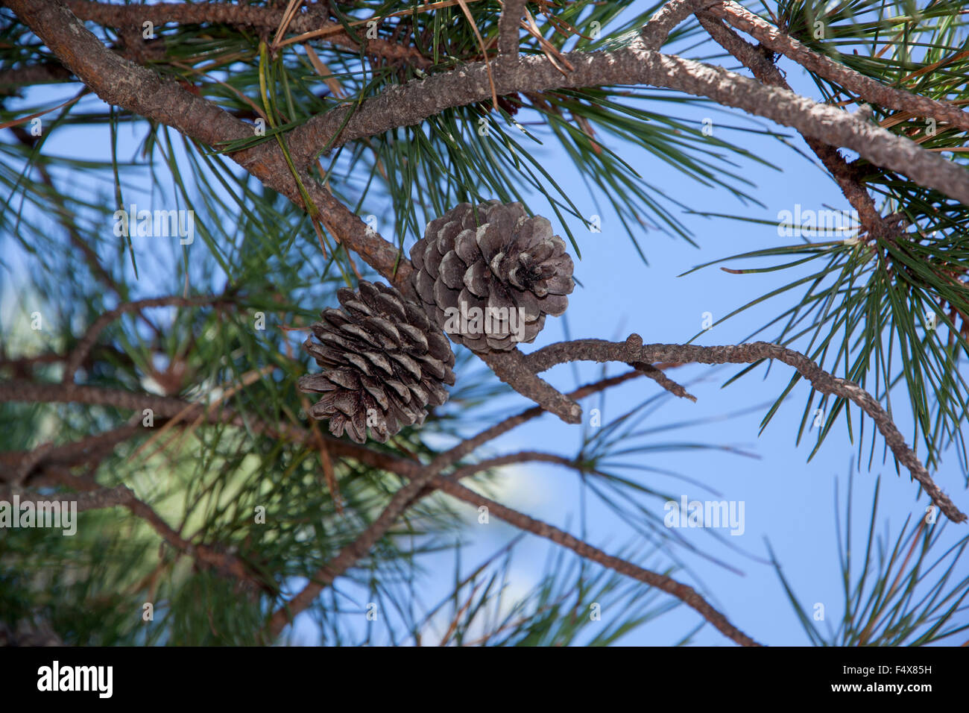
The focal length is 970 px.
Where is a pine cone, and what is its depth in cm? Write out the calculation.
Location: (377, 363)
Endpoints: (361, 442), (387, 287)
Apparent span = √((387 − 361)² + (442 − 287)²) = 157 px
True span ≈ 5.7 cm
Depth = focal length × true span ÷ apparent span = 970 × 5.7 ÷ 157 = 35.2 cm
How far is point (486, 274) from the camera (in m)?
0.33
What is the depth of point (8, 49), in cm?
44.7
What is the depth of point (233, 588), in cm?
51.3
